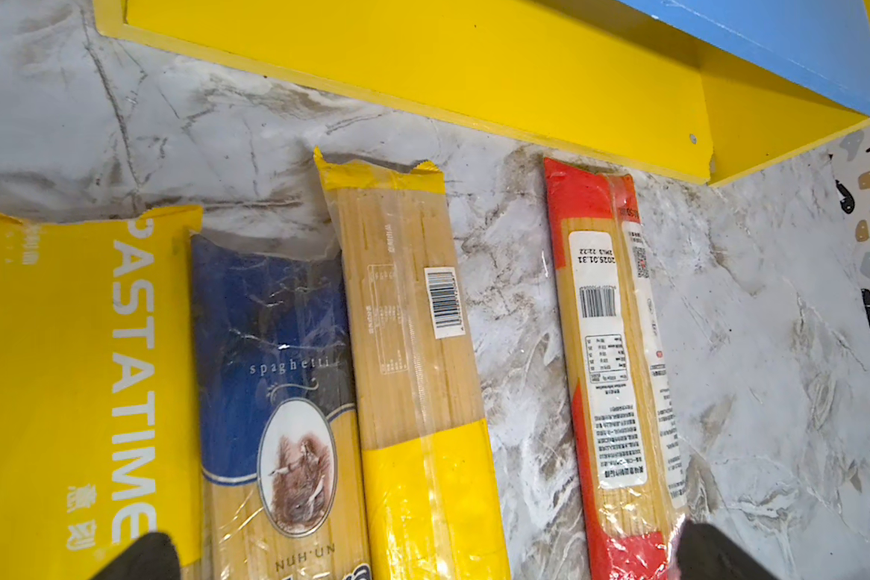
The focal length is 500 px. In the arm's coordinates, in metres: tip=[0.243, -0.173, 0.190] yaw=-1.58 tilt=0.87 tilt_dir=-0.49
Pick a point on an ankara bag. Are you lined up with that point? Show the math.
Ankara bag: at (283, 424)
Spot straight below the gripper: (264, 492)
Gap right in the picture ~ 0.006 m
Gap up in the picture ~ 0.027 m
Picture right, in the arm's axes = (cos(yaw), sin(yaw)) = (cos(-1.58), sin(-1.58)) = (-0.009, -1.000)
Picture up, in the arm's axes = (-sin(yaw), cos(yaw)) = (1.000, -0.009)
Move = gap right * picture right + gap up * picture up = 0.006 * (-0.009, -1.000) + 0.027 * (1.000, -0.009) = (0.027, -0.006) m
Target = tip + move = (0.243, -0.173) + (0.027, -0.006) = (0.270, -0.179) m
Distance to move = sqrt(0.027**2 + (-0.006)**2) = 0.028 m
Lined up (within 0.02 m)? 0.028 >= 0.02, so no
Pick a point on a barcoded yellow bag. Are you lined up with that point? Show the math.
Barcoded yellow bag: at (415, 386)
Spot straight below the gripper: (264, 492)
Gap right in the picture ~ 0.075 m
Gap up in the picture ~ 0.045 m
Picture right, in the arm's axes = (cos(yaw), sin(yaw)) = (cos(-1.58), sin(-1.58)) = (-0.009, -1.000)
Picture up, in the arm's axes = (-sin(yaw), cos(yaw)) = (1.000, -0.009)
Move = gap right * picture right + gap up * picture up = 0.075 * (-0.009, -1.000) + 0.045 * (1.000, -0.009) = (0.044, -0.075) m
Target = tip + move = (0.243, -0.173) + (0.044, -0.075) = (0.287, -0.248) m
Distance to move = sqrt(0.044**2 + (-0.075)**2) = 0.087 m
Lined up (within 0.02 m)? 0.087 >= 0.02, so no
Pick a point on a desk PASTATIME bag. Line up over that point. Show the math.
Desk PASTATIME bag: at (73, 408)
Spot straight below the gripper: (264, 492)
Gap right in the picture ~ -0.074 m
Gap up in the picture ~ 0.033 m
Picture right, in the arm's axes = (cos(yaw), sin(yaw)) = (cos(-1.58), sin(-1.58)) = (-0.009, -1.000)
Picture up, in the arm's axes = (-sin(yaw), cos(yaw)) = (1.000, -0.009)
Move = gap right * picture right + gap up * picture up = -0.074 * (-0.009, -1.000) + 0.033 * (1.000, -0.009) = (0.034, 0.074) m
Target = tip + move = (0.243, -0.173) + (0.034, 0.074) = (0.277, -0.099) m
Distance to move = sqrt(0.034**2 + 0.074**2) = 0.081 m
Already lined up (within 0.02 m)? 0.081 >= 0.02, so no
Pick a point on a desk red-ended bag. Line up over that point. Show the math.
Desk red-ended bag: at (616, 386)
Spot straight below the gripper: (264, 492)
Gap right in the picture ~ 0.227 m
Gap up in the picture ~ 0.049 m
Picture right, in the arm's axes = (cos(yaw), sin(yaw)) = (cos(-1.58), sin(-1.58)) = (-0.009, -1.000)
Picture up, in the arm's axes = (-sin(yaw), cos(yaw)) = (1.000, -0.009)
Move = gap right * picture right + gap up * picture up = 0.227 * (-0.009, -1.000) + 0.049 * (1.000, -0.009) = (0.047, -0.227) m
Target = tip + move = (0.243, -0.173) + (0.047, -0.227) = (0.290, -0.400) m
Distance to move = sqrt(0.047**2 + (-0.227)**2) = 0.232 m
Already lined up (within 0.02 m)? 0.232 >= 0.02, so no
